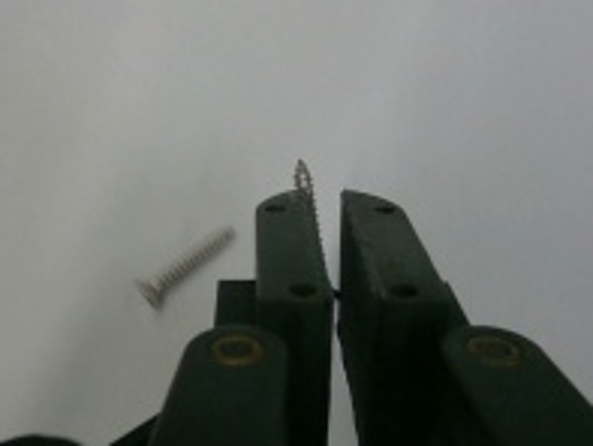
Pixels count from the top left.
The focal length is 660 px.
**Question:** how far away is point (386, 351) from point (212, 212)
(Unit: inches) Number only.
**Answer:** 2.9

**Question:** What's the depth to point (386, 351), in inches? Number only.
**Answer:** 3.1

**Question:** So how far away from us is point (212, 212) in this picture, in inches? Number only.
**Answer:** 5.7

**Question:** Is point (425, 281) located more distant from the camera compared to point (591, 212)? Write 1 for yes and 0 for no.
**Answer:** 0

